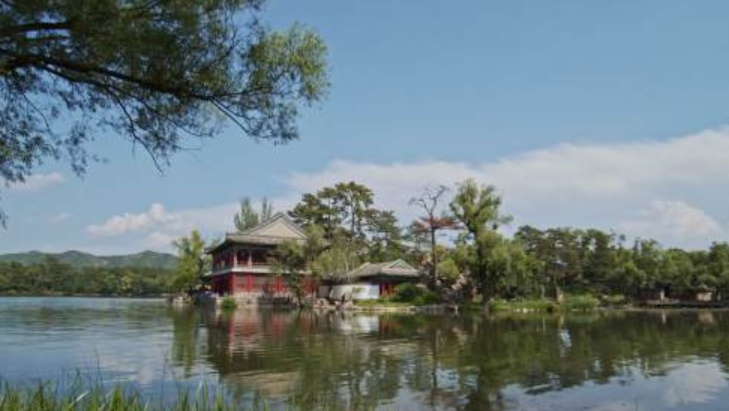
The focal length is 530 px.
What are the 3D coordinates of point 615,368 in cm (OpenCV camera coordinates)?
(543, 352, 1132)

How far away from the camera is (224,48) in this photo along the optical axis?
18.3ft

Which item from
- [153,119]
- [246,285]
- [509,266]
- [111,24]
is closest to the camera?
[111,24]

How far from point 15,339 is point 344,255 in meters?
22.0

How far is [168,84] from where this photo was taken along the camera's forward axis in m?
5.32

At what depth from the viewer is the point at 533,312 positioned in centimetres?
3212

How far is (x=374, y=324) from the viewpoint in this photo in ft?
74.2

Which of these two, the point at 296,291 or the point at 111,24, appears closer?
the point at 111,24

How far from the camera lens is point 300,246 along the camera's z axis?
34.9m

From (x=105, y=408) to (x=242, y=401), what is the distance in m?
3.24

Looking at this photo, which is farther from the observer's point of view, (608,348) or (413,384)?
(608,348)

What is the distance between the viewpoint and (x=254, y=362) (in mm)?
11368

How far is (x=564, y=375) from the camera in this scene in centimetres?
1033

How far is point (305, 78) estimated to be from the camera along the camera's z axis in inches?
224

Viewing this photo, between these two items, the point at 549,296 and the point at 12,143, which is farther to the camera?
the point at 549,296

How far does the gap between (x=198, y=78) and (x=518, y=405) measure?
6.18 meters

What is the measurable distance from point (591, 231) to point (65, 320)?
3742cm

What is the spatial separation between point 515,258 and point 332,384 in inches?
1009

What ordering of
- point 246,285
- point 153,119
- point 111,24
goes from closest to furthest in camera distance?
point 111,24, point 153,119, point 246,285

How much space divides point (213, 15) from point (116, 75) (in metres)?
1.18

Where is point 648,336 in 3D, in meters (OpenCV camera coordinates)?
(9.77, 4.53, 18.09)

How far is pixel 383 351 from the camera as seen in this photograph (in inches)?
529

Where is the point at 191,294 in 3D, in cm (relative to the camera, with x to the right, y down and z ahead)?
(-1603, 833, 4909)
